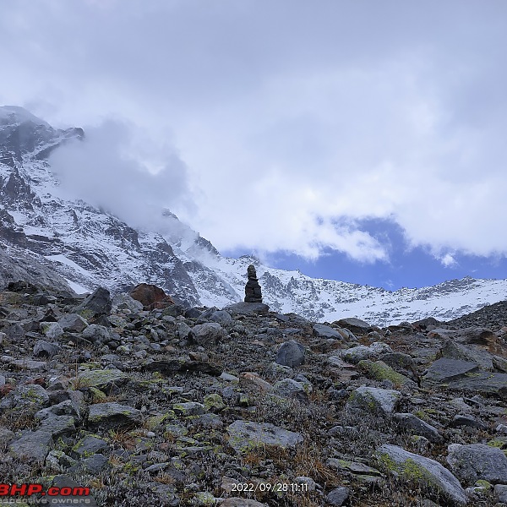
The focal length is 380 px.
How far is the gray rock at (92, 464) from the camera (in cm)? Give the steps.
Edge pixels: (80, 462), (108, 462)
True size ≈ 35.5 cm
Apparent size = 108 - 80 = 28 px
Depth = focal length · true size / apparent size = 380 · 35.5 / 28 = 481.8 cm
